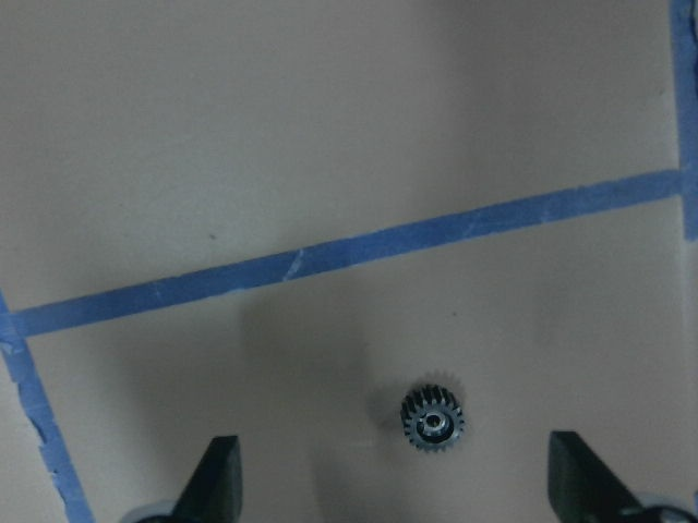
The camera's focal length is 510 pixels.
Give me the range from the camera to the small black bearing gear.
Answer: 182 millimeters
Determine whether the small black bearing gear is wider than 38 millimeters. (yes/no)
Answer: No
